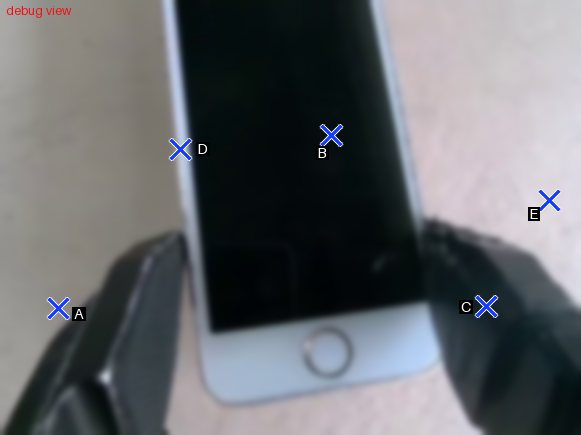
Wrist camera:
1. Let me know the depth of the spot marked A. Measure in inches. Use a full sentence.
Along the camera's viewing axis, the spot marked A is 4.3 inches out.
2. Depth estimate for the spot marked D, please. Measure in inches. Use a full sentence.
In this image, the depth of the spot marked D is roughly 3.9 inches.
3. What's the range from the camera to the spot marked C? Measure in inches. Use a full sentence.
The estimated depth of the spot marked C from the camera is 2.8 inches.
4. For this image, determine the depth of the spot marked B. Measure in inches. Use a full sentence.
The z-distance from the camera to the spot marked B is 4.1 inches.
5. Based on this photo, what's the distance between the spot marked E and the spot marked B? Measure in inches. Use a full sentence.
The real-world distance between the spot marked E and the spot marked B is approximately 2.9 inches.
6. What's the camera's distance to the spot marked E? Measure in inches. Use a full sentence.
Along the camera's viewing axis, the spot marked E is 5.2 inches out.
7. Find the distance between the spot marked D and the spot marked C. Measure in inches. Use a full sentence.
The straight-line distance between the spot marked D and the spot marked C is 2.7 inches.
